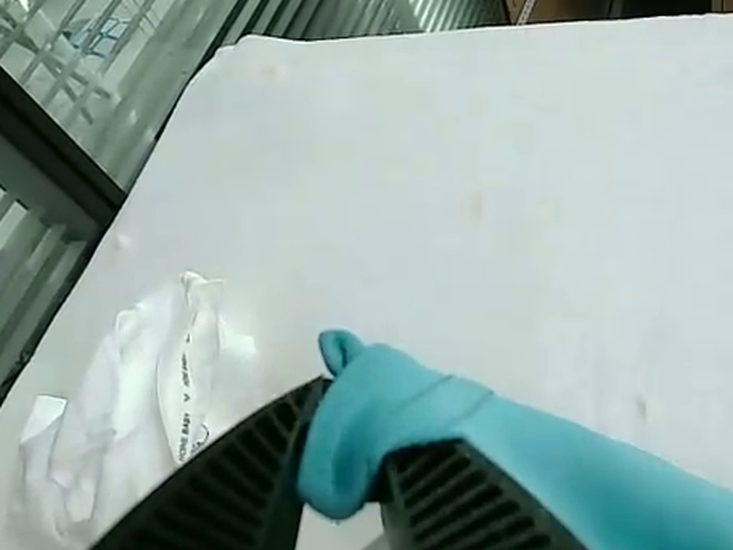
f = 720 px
distance camera to the crumpled white garment @ x=134, y=393:
411 millimeters
distance camera to the point at x=90, y=454:
392 millimeters
distance camera to the point at x=323, y=4:
910 millimeters
distance camera to the point at x=397, y=245:
463 millimeters
